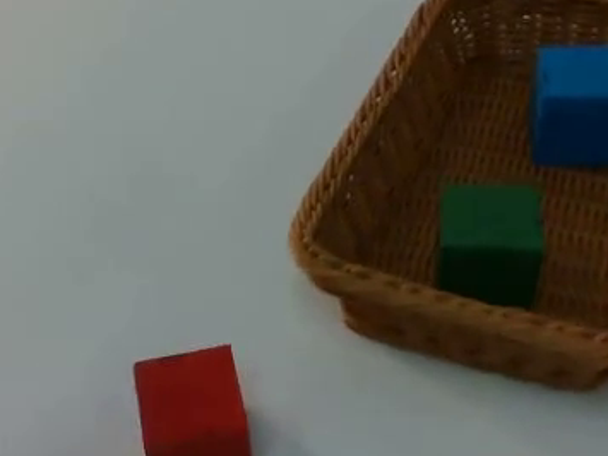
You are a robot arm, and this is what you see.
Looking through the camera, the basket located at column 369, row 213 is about 59.7 centimeters away.
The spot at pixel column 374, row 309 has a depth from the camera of 53.2 centimeters.
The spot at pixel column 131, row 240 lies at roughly 62.2 centimeters from the camera.
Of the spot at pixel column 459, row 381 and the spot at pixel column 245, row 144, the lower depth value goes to the spot at pixel column 459, row 381.
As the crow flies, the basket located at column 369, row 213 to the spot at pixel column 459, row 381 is 11.2 centimeters.
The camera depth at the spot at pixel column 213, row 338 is 56.6 centimeters.
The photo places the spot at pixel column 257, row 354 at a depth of 55.7 centimeters.
